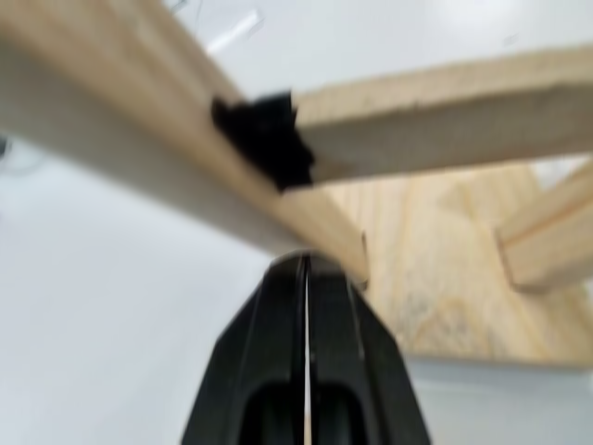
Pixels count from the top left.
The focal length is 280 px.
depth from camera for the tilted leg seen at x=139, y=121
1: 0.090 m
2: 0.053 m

2

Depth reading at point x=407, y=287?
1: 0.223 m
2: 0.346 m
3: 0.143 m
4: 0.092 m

3

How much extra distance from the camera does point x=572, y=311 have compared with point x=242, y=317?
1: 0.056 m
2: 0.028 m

1

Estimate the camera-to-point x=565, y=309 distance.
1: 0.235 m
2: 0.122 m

2

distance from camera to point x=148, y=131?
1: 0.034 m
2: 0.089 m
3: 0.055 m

3

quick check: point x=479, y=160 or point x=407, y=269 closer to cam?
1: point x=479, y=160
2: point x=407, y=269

1

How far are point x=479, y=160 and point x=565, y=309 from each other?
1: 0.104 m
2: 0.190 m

1

